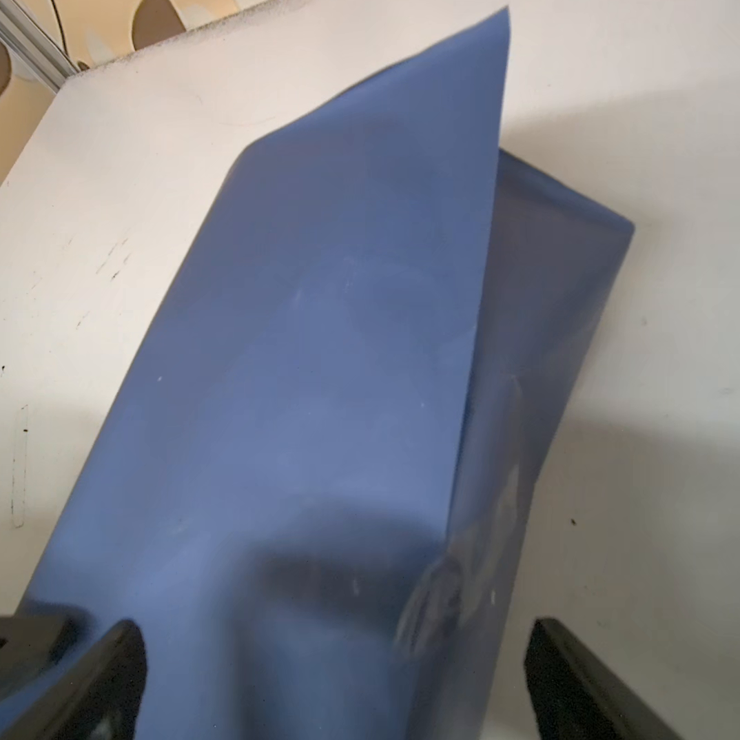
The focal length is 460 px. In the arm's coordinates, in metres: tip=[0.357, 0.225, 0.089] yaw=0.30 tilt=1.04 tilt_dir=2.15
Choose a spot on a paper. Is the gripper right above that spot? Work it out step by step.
Paper: at (305, 380)
Going straight down, the gripper lands at: (429, 649)
Offset right in the image ≈ -0.005 m
Offset up in the image ≈ 0.057 m
Image right, in the arm's axes = (cos(yaw), sin(yaw)) = (cos(0.30), sin(0.30)) = (0.955, 0.296)
Image up, in the arm's axes = (-sin(yaw), cos(yaw)) = (-0.296, 0.955)
Move = offset right · image right + offset up · image up = -0.005 · (0.955, 0.296) + 0.057 · (-0.296, 0.955) = (-0.022, 0.053) m
Target = tip + move = (0.357, 0.225) + (-0.022, 0.053) = (0.335, 0.278) m
Length of the move = √((-0.022)² + 0.053²) = 0.057 m
Lined up (within 0.02 m)? 0.057 ≥ 0.02, so no
